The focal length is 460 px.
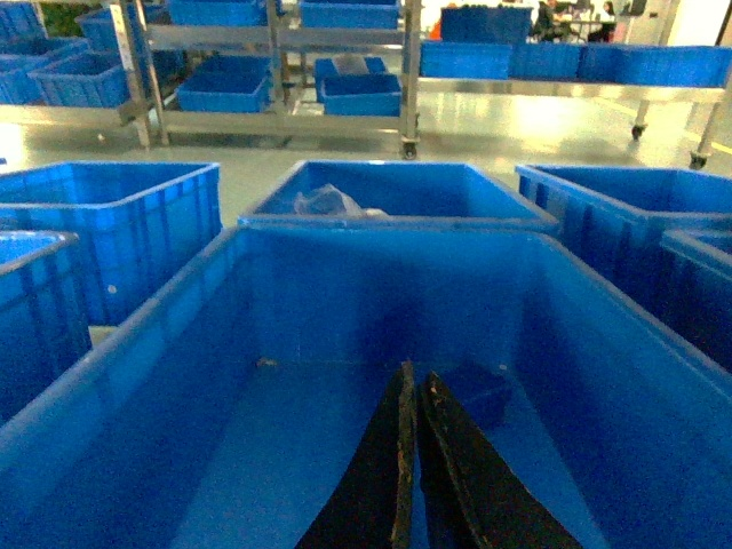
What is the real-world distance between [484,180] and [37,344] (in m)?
0.64

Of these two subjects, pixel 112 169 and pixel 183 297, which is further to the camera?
pixel 112 169

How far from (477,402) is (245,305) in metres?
0.24

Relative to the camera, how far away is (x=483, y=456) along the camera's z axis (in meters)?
0.07

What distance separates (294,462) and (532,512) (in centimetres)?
35.0

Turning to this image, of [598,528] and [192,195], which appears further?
[192,195]

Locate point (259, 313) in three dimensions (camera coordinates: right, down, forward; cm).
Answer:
(-12.7, 3.2, 49.6)

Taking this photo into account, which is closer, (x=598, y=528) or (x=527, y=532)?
(x=527, y=532)

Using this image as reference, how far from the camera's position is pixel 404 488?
66mm

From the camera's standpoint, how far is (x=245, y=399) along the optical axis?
45.3 cm

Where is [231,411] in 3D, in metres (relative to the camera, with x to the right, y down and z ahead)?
(-0.136, 0.119, 0.431)

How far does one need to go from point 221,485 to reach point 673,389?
0.32 metres

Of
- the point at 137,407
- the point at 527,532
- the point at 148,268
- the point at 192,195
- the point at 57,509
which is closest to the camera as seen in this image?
the point at 527,532

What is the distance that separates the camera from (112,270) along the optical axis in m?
0.56

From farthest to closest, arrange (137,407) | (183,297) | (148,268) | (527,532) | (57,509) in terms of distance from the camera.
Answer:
(148,268)
(183,297)
(137,407)
(57,509)
(527,532)

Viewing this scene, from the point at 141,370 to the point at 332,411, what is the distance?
0.709 feet

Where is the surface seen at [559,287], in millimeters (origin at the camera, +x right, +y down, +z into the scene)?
(157, 3, 396)

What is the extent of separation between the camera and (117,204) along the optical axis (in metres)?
0.55

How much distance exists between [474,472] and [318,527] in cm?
2.4

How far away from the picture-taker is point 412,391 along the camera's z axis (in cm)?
9.1

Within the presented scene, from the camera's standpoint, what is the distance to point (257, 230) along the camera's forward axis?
463mm

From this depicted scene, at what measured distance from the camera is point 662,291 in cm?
47.5

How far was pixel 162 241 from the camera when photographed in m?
0.67
